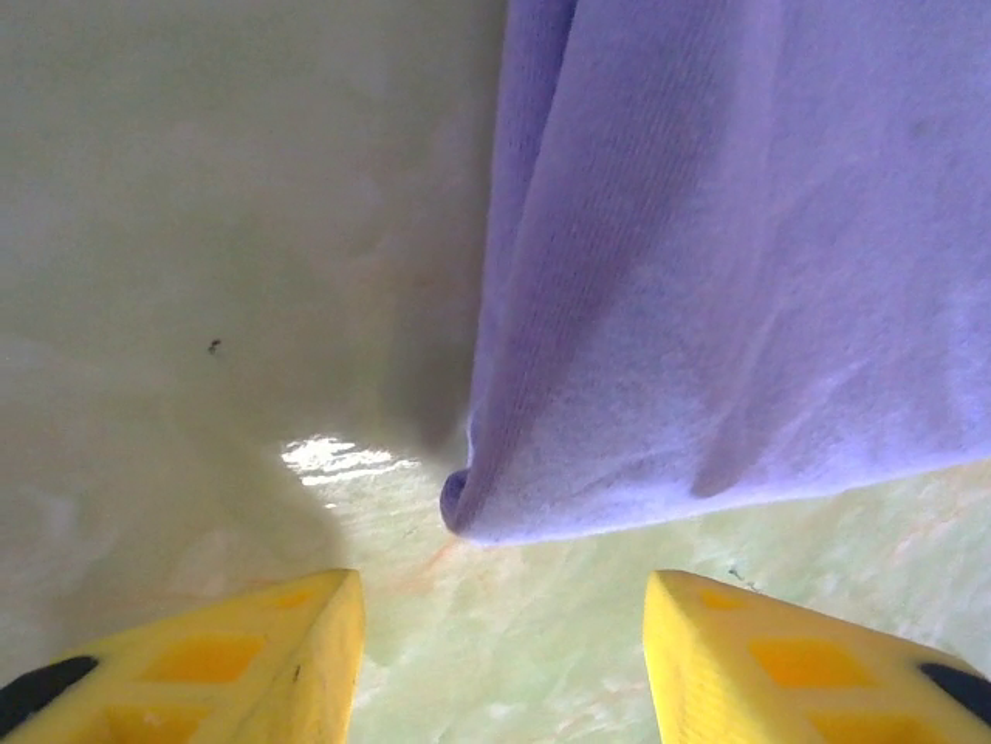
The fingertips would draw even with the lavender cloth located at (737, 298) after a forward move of 1 in.
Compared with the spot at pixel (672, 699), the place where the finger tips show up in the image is higher.
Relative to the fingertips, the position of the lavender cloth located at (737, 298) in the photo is higher.
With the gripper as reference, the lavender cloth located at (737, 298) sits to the right.
